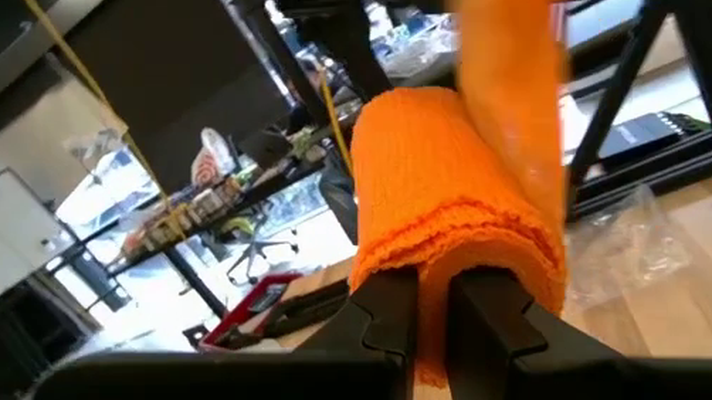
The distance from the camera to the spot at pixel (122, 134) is 12.1 feet.
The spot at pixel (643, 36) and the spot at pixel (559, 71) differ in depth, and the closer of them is the spot at pixel (559, 71).
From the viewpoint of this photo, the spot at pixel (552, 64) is 0.4 feet away.
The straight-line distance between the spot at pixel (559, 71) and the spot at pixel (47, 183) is 15.3 feet.
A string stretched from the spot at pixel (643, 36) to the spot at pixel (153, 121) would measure 11.9 feet.
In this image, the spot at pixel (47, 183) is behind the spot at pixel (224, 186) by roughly 5.1 feet.
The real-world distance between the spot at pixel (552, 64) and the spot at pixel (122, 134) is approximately 13.4 feet.
